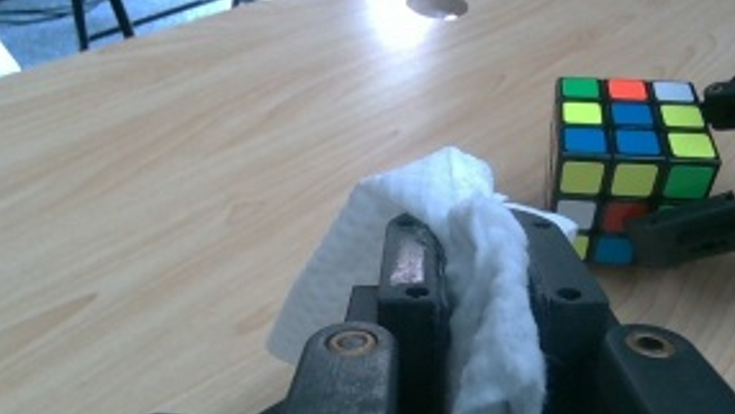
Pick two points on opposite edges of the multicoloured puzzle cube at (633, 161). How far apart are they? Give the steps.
True size: about 7.6 cm
Opposite edges: (630, 264), (636, 82)
Size in the image = sqrt((636 - 630)^2 + (264 - 82)^2) = 182 px
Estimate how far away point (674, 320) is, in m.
0.243
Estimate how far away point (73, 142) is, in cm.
29.7
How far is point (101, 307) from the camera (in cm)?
22.7
